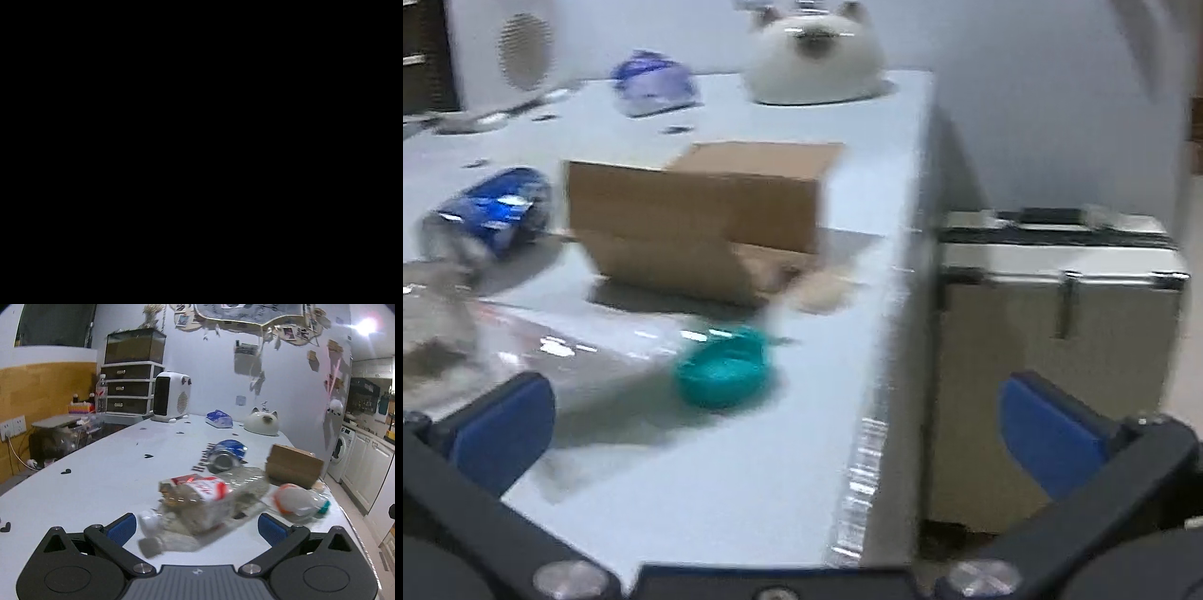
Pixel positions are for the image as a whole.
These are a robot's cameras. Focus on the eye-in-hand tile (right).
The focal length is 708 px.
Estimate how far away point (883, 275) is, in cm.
43.0
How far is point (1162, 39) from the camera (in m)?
0.901
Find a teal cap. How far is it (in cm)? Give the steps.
Pixel: (724, 369)
Edge pixels: (673, 378), (771, 360)
Size in the image = √((771 − 673)² + (378 − 360)²) = 100 px
Physical size ≈ 4.7 cm
Distance from the camera = focal length × physical size ÷ size in the image = 708 × 4.7 ÷ 100 = 33.3 cm
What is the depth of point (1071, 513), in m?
0.067
